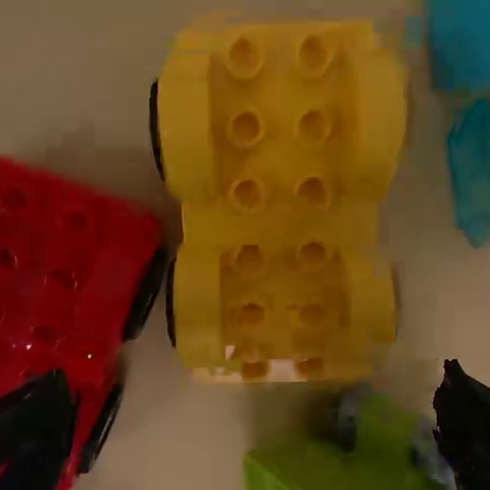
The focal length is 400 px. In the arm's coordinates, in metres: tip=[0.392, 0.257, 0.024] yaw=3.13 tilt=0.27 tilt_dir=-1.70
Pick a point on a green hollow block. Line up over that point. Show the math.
Green hollow block: pixel (304, 463)
Going straight down, the gripper lands at: (250, 368)
Offset right in the picture ≈ 0.016 m
Offset up in the picture ≈ -0.038 m
Picture right, in the arm's axes = (cos(yaw), sin(yaw)) = (cos(3.13), sin(3.13)) = (-1.000, 0.012)
Picture up, in the arm's axes = (-sin(yaw), cos(yaw)) = (-0.012, -1.000)
Move = offset right × picture right + offset up × picture up = 0.016 × (-1.000, 0.012) + (-0.038) × (-0.012, -1.000) = (-0.016, 0.038) m
Goal = tip + move = (0.392, 0.257) + (-0.016, 0.038) = (0.376, 0.295) m
Length of the move = √((-0.016)² + 0.038²) = 0.041 m
Lined up to begin with (within 0.02 m)? 0.041 ≥ 0.02, so no
